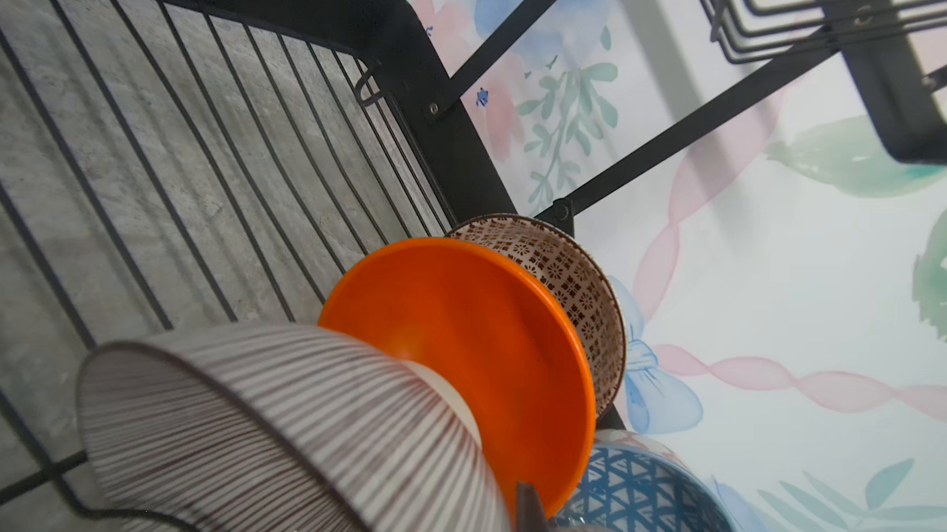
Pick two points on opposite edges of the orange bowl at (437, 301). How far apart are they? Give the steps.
Physical span ~ 10.0 cm
Edge pixels: (376, 250), (587, 459)
Span in the image = sqrt((587 - 376)**2 + (459 - 250)**2) = 297 px
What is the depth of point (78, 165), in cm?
13.0
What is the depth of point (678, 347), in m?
0.300
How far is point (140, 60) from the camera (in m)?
0.160
